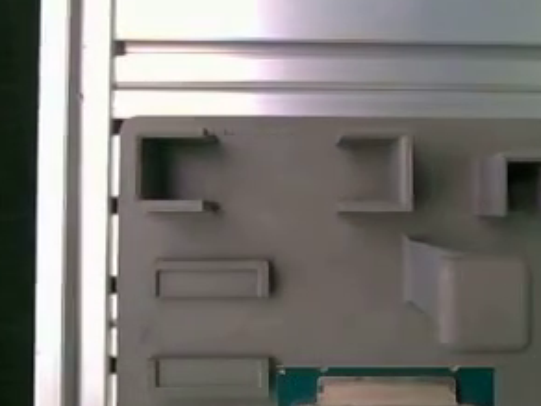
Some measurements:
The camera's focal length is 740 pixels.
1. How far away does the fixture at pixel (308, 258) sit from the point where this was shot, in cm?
37 centimeters
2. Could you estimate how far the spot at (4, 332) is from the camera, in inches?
48 inches
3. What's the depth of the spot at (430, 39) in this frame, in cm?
37 centimeters
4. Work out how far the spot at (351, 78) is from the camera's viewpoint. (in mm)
373 millimeters
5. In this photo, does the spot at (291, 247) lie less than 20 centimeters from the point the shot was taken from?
no
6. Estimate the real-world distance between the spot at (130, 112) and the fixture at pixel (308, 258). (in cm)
12 centimeters
